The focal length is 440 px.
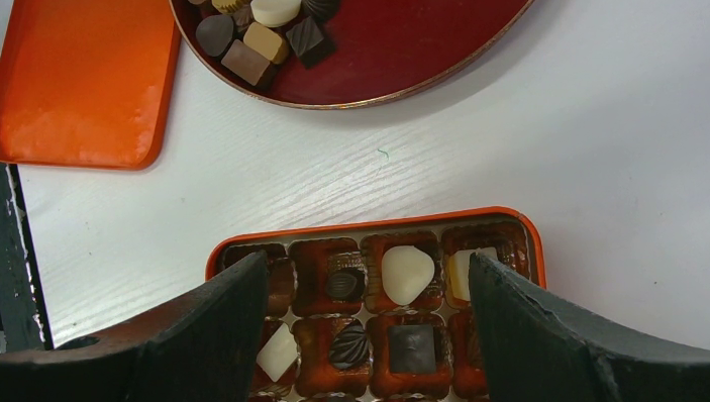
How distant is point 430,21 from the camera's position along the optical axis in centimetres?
29.3

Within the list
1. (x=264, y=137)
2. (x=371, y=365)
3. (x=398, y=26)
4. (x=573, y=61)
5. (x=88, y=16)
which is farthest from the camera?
(x=88, y=16)

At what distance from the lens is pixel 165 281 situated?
13.05 inches

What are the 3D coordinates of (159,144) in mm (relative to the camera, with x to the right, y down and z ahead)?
(-154, -44, 350)

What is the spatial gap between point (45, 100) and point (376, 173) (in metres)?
0.313

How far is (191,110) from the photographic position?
348 millimetres

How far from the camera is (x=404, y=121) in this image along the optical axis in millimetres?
291

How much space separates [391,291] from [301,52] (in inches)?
6.79

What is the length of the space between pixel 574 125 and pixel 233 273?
224 mm

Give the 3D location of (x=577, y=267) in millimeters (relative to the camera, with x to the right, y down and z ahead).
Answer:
(128, 38, 244)

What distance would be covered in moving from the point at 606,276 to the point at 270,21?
0.270m

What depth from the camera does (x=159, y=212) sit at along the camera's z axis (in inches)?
13.49

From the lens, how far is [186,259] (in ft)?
1.078

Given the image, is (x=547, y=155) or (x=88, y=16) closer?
(x=547, y=155)

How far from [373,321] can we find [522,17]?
21.2cm

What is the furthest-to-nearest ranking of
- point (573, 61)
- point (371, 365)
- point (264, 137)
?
point (264, 137), point (573, 61), point (371, 365)

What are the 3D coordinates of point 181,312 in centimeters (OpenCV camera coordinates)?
(-3.6, 2.4, 9.2)

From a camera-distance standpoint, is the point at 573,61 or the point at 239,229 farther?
the point at 239,229

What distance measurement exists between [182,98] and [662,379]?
364 millimetres

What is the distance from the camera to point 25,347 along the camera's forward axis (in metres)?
0.362

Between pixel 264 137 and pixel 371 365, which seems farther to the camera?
pixel 264 137

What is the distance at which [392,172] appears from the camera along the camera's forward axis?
288 millimetres

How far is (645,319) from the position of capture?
229mm
